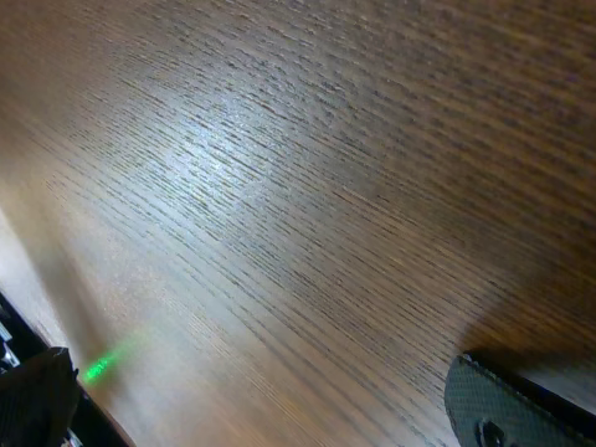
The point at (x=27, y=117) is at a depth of 20 cm.
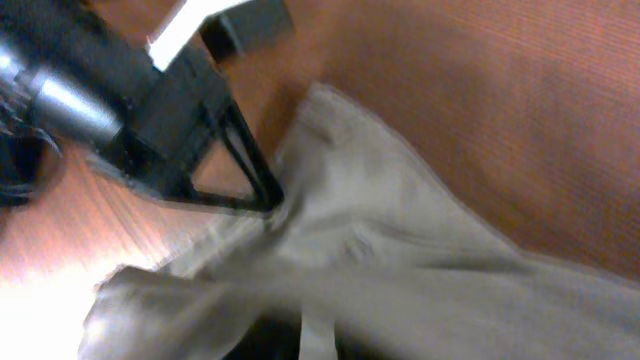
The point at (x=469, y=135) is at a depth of 18 cm.
